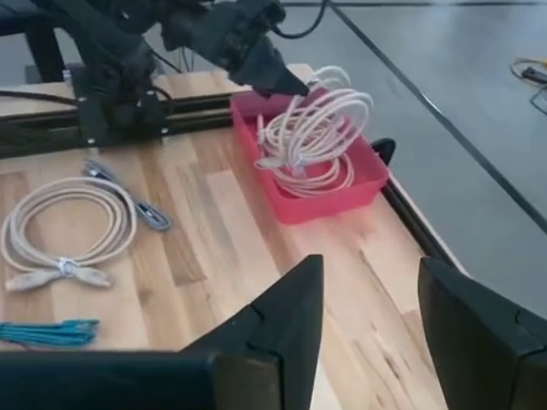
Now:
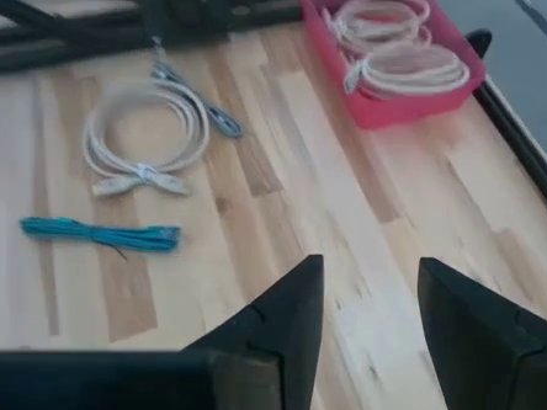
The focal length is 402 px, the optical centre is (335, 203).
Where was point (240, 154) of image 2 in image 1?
[166, 246]
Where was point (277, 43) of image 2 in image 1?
[207, 146]
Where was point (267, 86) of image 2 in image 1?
[196, 184]
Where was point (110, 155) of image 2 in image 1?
[29, 249]
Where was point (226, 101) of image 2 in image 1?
[155, 197]
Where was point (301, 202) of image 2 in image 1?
[223, 291]
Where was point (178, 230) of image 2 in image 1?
[95, 324]
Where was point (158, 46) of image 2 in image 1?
[92, 146]
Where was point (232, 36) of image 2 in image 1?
[165, 139]
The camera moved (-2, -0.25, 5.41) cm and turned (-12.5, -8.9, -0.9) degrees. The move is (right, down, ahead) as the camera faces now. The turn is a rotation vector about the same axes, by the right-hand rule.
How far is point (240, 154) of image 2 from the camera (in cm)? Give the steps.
Same point in image 1: (166, 246)
Lens distortion: small
Corrected for the turn = (166, 246) rotated by (12.5, 8.9, 0.9) degrees = (236, 156)
Disparity in x = 236 − 240 = -4 px, too small to triangulate
Depth by eye ≈ 51.9 cm
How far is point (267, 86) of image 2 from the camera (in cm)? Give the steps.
Same point in image 1: (196, 184)
Lens distortion: small
Corrected for the turn = (196, 184) rotated by (12.5, 8.9, 0.9) degrees = (261, 95)
Disparity in y = 95 − 86 = 9 px, too small to triangulate
Depth by eye ≈ 57.9 cm
